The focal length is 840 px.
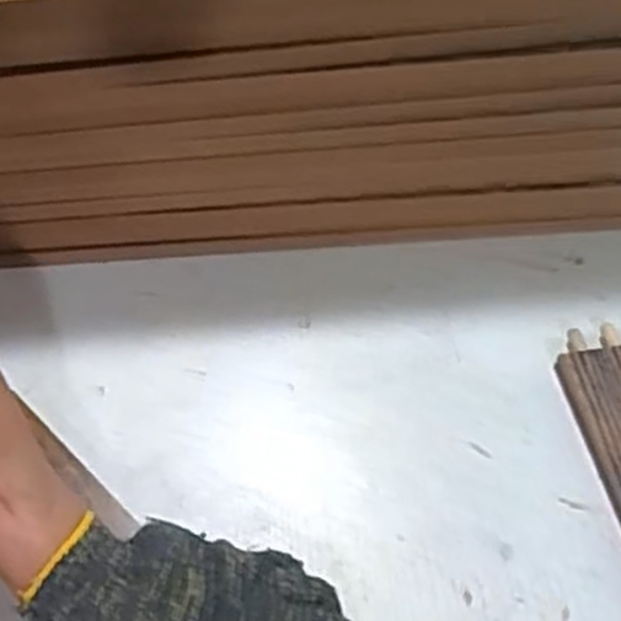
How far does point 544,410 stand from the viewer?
503 millimetres

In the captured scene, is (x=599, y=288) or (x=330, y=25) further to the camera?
(x=599, y=288)

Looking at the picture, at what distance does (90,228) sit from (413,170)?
20.6 cm

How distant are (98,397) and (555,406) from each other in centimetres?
26.1

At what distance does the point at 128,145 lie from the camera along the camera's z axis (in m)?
0.470

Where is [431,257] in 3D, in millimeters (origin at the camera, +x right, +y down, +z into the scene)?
(76, -35, 553)

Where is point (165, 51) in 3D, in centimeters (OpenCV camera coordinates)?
(-7.5, -13.4, 41.7)

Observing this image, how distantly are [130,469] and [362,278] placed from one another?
7.24 inches

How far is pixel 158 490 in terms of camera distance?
47.7 centimetres

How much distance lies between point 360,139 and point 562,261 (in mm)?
161

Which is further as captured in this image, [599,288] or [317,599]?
[599,288]

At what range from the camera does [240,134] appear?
0.472m

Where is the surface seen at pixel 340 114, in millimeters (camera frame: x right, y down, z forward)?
(17, -109, 465)

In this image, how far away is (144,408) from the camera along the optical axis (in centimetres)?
50.3

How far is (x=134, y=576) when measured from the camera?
0.391 m

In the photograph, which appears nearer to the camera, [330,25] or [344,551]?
[330,25]

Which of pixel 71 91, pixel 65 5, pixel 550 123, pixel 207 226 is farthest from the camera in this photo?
pixel 207 226

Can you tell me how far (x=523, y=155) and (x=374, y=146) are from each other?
0.284 feet

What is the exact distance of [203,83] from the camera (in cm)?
43.7

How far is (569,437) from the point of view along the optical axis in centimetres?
49.4

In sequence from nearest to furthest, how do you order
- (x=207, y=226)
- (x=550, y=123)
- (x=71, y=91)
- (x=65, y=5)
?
(x=65, y=5) → (x=71, y=91) → (x=550, y=123) → (x=207, y=226)

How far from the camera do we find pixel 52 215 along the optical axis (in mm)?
516

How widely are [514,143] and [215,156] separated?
0.172m
